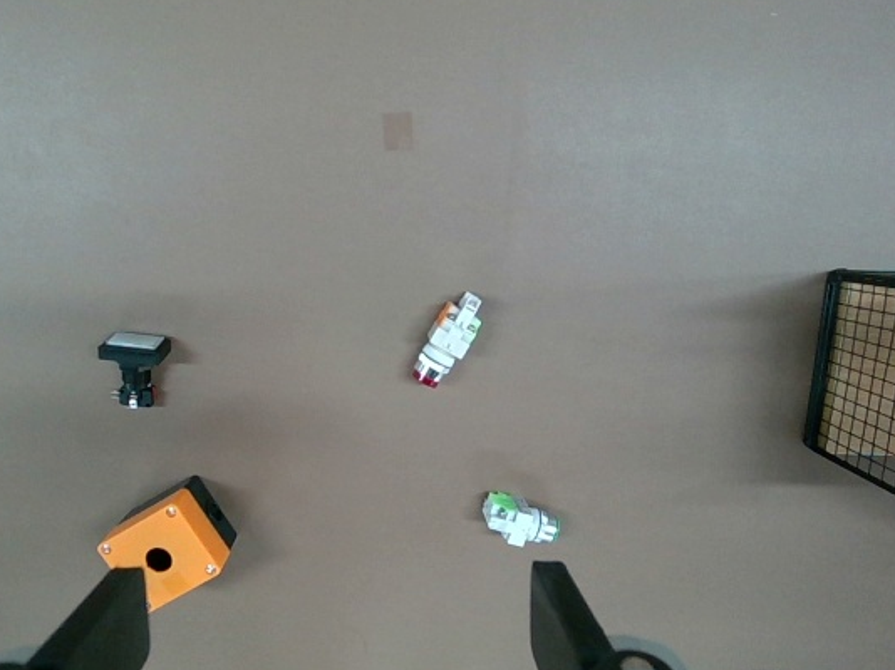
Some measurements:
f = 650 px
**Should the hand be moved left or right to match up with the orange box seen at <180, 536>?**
left

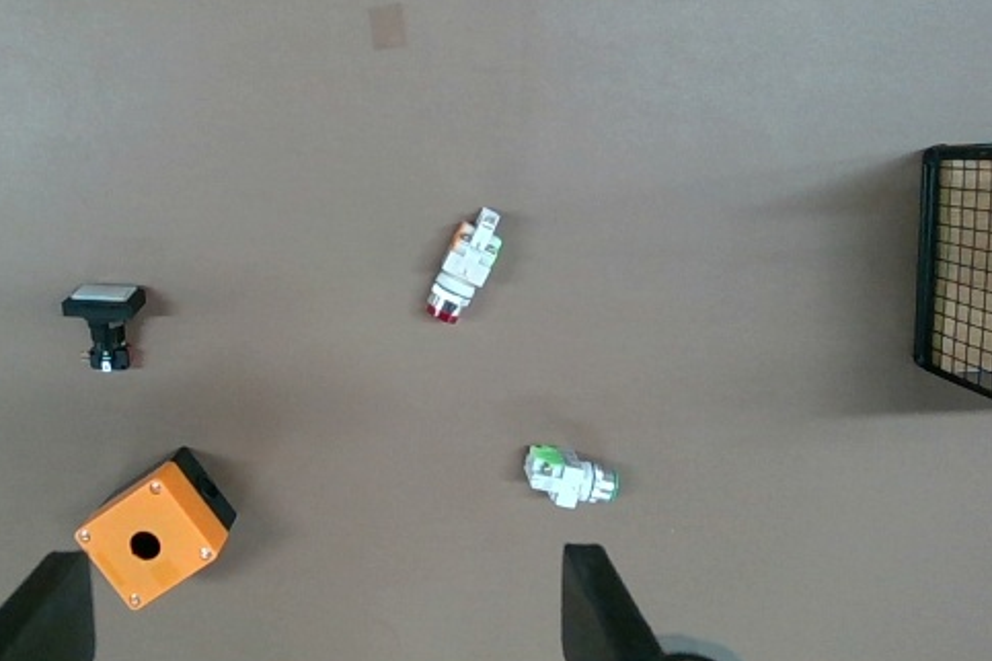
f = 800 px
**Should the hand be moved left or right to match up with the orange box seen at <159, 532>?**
left

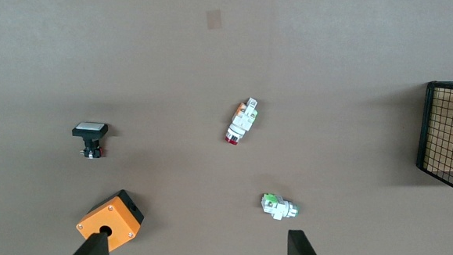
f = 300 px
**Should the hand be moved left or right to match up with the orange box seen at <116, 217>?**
left

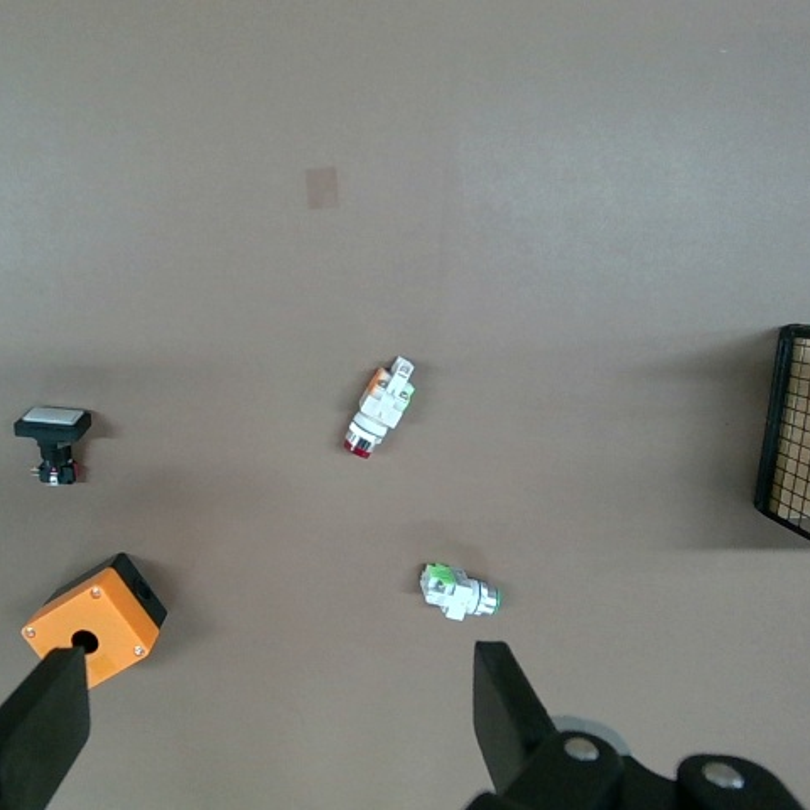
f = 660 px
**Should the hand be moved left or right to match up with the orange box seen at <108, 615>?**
left

